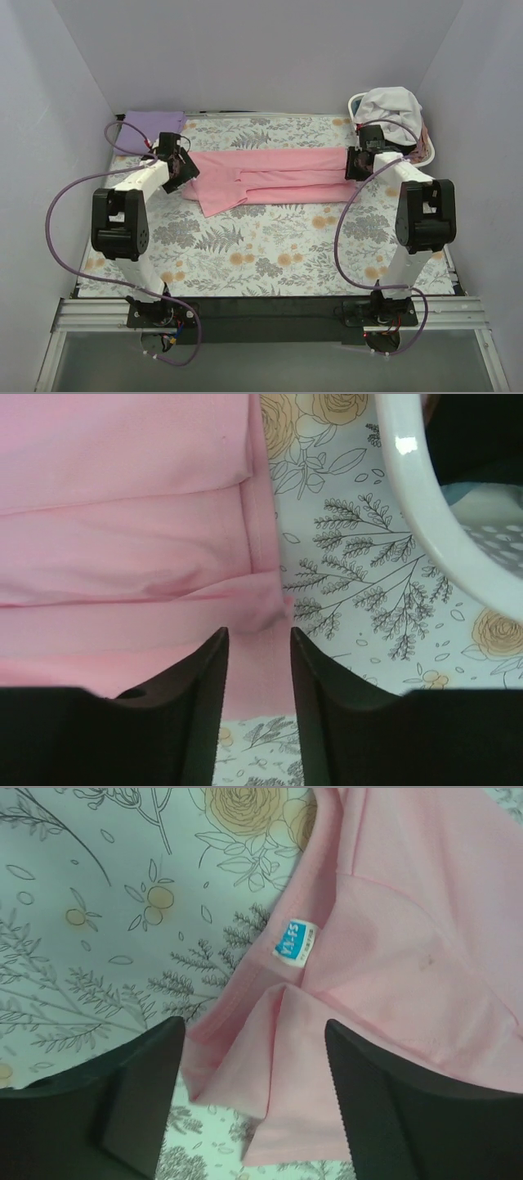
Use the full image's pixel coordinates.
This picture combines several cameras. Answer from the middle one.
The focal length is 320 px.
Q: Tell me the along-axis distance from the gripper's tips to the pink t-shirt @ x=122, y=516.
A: roughly 0.06 metres
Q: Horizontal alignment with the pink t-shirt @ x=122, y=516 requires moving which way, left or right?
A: left
